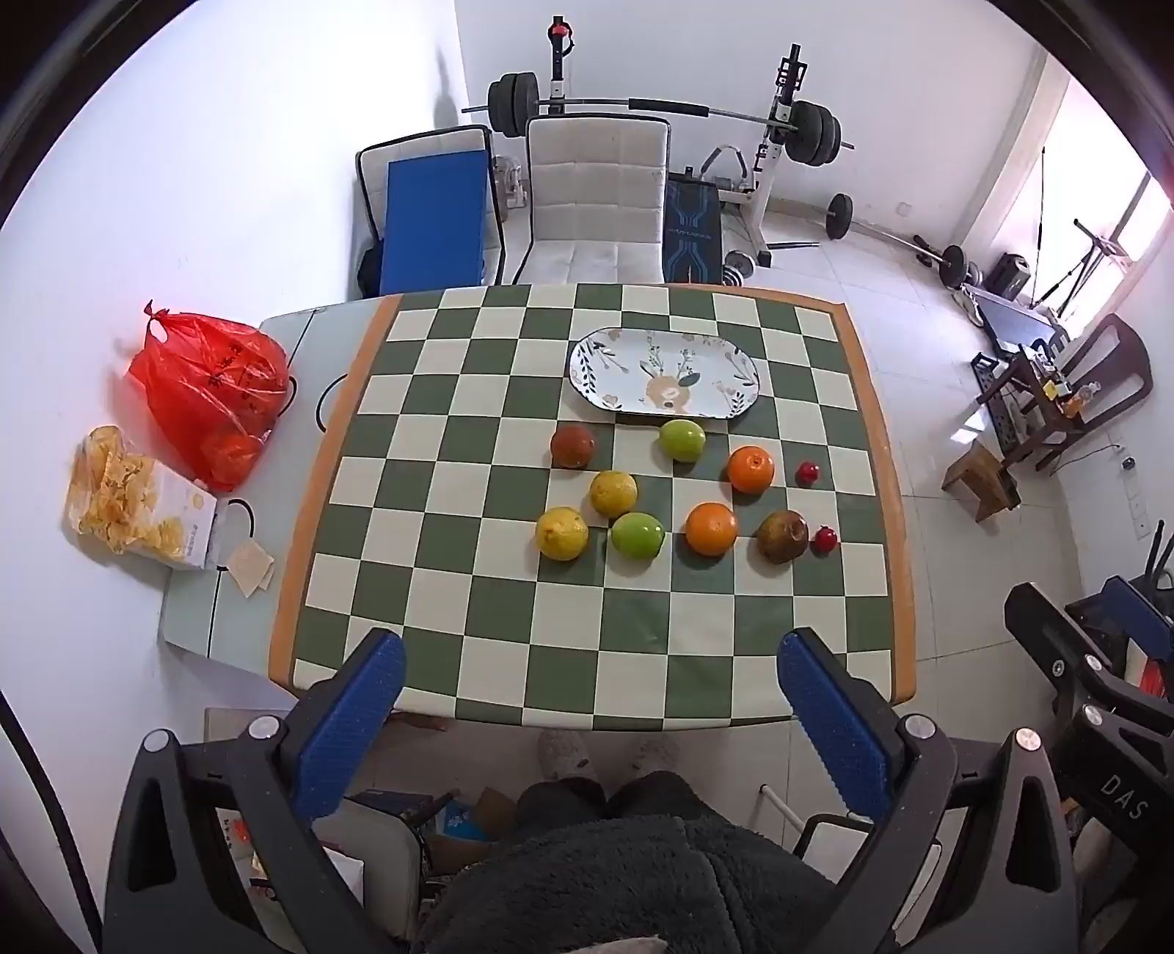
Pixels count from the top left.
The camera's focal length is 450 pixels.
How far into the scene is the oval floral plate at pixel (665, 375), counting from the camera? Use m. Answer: 0.644 metres
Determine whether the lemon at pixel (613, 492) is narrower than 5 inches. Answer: yes
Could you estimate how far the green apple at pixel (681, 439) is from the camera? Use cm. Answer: 56.0 centimetres
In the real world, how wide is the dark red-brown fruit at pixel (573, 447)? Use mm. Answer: 58 millimetres
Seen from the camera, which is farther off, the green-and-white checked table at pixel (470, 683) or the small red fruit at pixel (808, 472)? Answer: the small red fruit
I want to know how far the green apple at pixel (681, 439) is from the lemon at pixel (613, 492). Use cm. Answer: 11.5 centimetres
